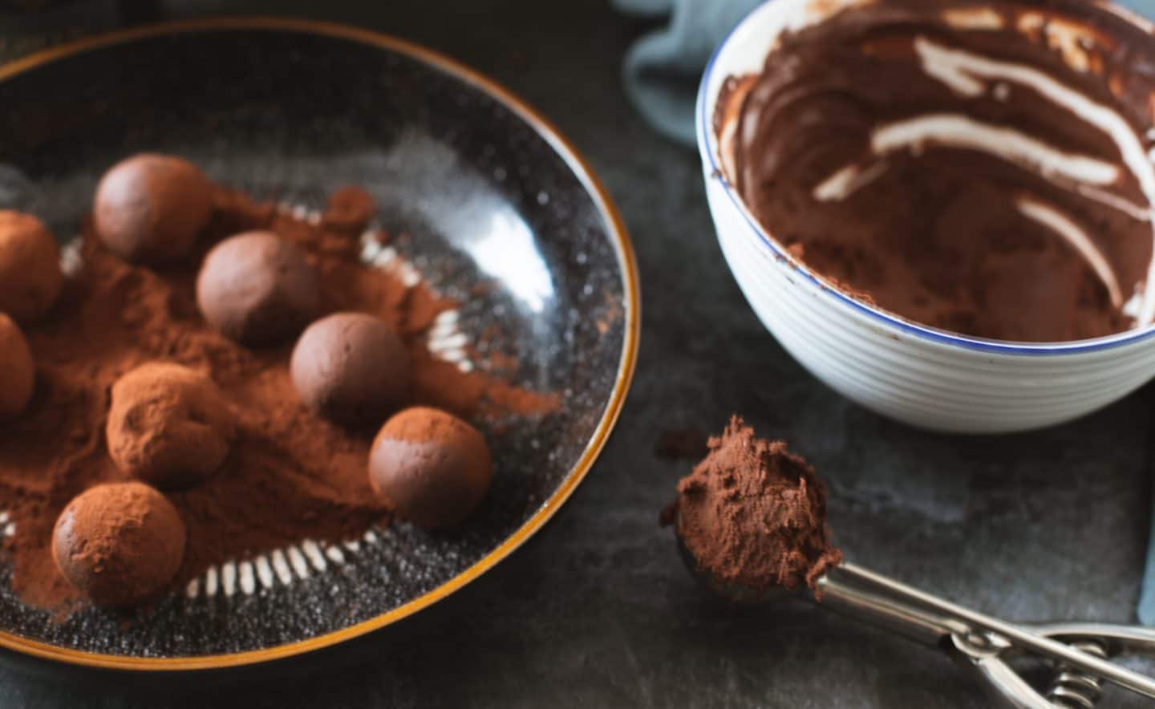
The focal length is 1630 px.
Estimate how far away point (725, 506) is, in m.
0.367
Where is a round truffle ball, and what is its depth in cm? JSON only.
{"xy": [119, 543], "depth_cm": 35.8}
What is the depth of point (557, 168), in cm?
43.9
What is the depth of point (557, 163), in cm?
44.0
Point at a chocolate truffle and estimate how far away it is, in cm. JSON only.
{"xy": [753, 515], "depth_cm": 36.3}
